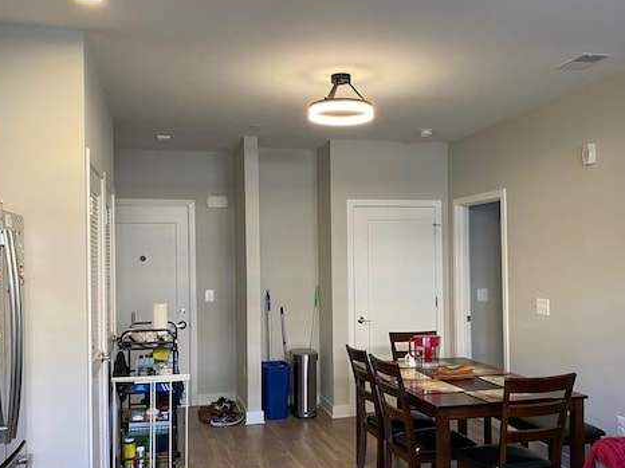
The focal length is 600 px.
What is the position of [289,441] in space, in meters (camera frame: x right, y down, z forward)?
(-0.20, 1.76, 5.05)

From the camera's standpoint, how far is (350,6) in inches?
109

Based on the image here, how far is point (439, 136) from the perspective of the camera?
224 inches

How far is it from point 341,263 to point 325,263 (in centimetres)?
27

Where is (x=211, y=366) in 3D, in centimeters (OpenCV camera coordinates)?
(-107, 140, 634)

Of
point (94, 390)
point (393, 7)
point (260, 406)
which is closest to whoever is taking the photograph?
point (393, 7)

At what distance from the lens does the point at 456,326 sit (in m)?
5.94

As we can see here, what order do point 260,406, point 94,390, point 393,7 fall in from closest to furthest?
1. point 393,7
2. point 94,390
3. point 260,406

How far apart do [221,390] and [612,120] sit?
4.50 metres

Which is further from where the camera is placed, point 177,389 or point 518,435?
point 177,389

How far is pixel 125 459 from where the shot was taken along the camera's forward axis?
394 cm

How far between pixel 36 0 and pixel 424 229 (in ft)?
13.7

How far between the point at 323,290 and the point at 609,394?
2957 millimetres

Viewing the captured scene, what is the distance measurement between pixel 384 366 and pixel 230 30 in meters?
1.99

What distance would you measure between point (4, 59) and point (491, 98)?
10.2ft

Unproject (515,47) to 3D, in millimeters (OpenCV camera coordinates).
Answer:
(1111, -1016, 3344)

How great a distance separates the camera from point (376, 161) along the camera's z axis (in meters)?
5.93

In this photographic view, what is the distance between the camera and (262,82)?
3949 millimetres

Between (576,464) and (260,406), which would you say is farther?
(260,406)

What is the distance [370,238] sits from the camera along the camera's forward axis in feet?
19.4

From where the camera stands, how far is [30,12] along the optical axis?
9.28 feet

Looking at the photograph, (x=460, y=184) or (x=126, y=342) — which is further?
(x=460, y=184)

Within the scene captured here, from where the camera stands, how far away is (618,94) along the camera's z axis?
12.4 ft
